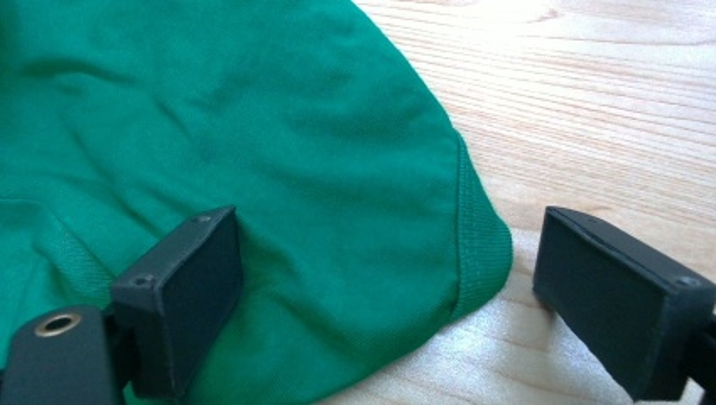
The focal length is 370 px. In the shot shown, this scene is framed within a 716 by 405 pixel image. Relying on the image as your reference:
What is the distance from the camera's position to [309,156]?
0.095m

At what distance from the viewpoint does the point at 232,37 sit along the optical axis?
0.336ft

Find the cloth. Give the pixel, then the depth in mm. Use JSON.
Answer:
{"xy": [254, 127], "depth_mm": 98}

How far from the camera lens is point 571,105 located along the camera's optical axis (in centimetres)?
13.3

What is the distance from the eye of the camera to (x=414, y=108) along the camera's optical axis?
9.6 cm

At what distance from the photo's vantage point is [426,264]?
0.278 feet

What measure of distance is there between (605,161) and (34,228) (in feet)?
0.547

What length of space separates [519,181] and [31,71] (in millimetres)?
154

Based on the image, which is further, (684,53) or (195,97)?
(684,53)

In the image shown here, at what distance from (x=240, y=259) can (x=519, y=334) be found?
0.073m

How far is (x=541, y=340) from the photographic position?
0.093 m

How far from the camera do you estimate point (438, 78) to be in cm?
14.0

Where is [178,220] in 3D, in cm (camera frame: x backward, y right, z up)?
(-9.2, -4.5, -0.5)

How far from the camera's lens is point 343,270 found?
0.281 ft

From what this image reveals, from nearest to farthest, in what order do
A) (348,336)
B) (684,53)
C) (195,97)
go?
(348,336) < (195,97) < (684,53)

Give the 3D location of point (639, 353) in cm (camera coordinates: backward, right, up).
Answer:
(-6.1, 4.7, -2.5)

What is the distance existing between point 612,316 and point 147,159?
0.366 ft

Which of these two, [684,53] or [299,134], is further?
[684,53]
